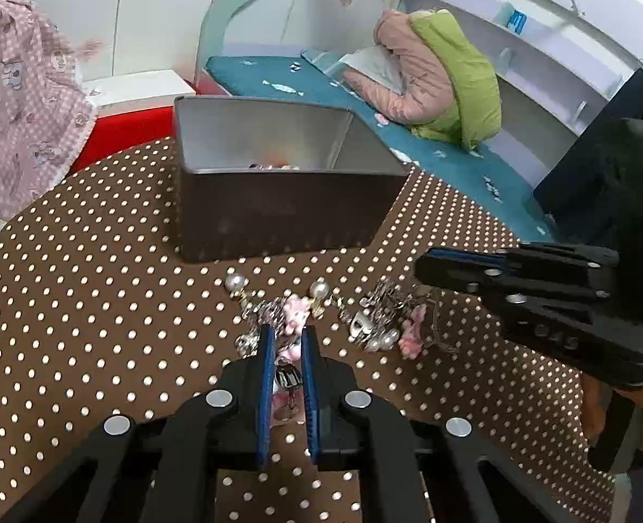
farther target (the spot at (77, 385), the spot at (264, 279)):
The spot at (264, 279).
the spot at (137, 253) → the spot at (77, 385) length:
0.091 meters.
the spot at (23, 356) or the spot at (492, 154) farther away:
The spot at (492, 154).
estimated depth of the spot at (137, 253):
0.180 meters.
the spot at (258, 217) distance from lens:
0.182 meters.
